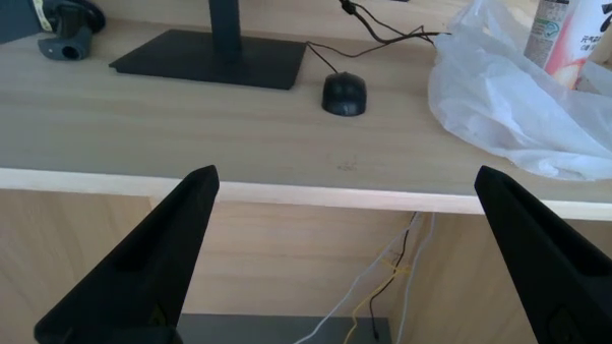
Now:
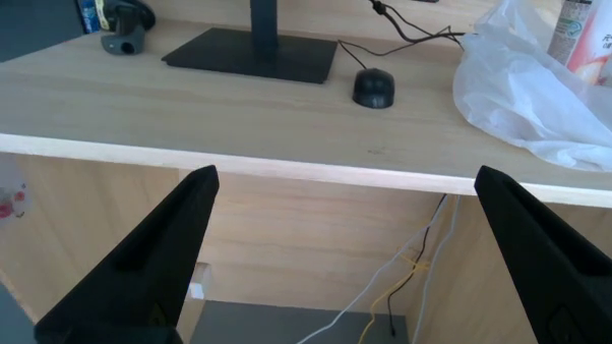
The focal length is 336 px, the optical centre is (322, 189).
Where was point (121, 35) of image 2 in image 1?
[63, 38]
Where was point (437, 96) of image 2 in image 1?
[412, 100]
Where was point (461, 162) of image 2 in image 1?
[438, 175]
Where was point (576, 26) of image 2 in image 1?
[554, 27]
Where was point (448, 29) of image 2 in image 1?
[421, 28]
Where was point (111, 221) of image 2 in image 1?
[65, 242]
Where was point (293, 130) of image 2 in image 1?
[255, 146]
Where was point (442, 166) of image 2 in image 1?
[420, 181]
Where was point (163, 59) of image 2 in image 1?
[111, 65]
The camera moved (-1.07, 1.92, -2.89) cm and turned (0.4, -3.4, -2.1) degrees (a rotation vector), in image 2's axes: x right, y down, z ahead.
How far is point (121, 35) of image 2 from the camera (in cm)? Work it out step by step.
Same point in image 1: (63, 38)
Lens distortion: small
With the camera's turn undone = (63, 38) rotated by (-0.4, 3.4, 2.1) degrees = (99, 38)
Disparity in x = 99 - 121 = -22 px
Pixels from centre = 99 - 322 = -223 px
Depth = (focal length * move right - pixels from centre * move ahead) / disparity = (336 * (-1.07) - (-223) * (-2.89)) / (-22) = (-359.52 - 644.47) / (-22) = -1003.99 / (-22) = 45.6 cm
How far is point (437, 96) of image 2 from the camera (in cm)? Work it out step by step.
Same point in image 1: (412, 100)
Lens distortion: small
With the camera's turn undone = (412, 100) rotated by (-0.4, 3.4, 2.1) degrees = (437, 105)
Disparity in y = 105 - 96 = 9 px, too small to triangulate
Depth by eye: about 43.7 cm
